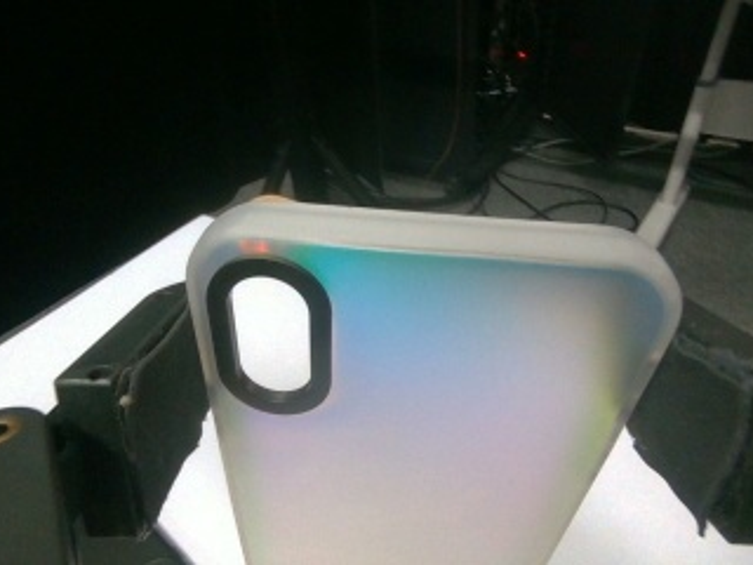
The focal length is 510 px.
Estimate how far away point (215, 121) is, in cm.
141.0
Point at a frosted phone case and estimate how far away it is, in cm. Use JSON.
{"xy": [495, 323], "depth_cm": 7.0}
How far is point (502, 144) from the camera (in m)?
1.829
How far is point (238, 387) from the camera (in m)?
0.079
